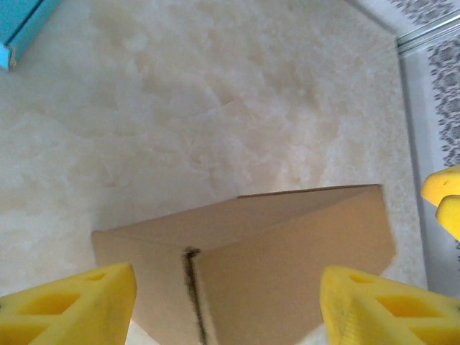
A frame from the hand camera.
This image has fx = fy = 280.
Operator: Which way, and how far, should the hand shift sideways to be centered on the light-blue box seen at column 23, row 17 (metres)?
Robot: 0.136 metres to the left
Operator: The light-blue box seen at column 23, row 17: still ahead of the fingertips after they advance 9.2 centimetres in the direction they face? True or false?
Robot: True
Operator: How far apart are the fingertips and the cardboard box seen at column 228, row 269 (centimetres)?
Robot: 1.7 centimetres
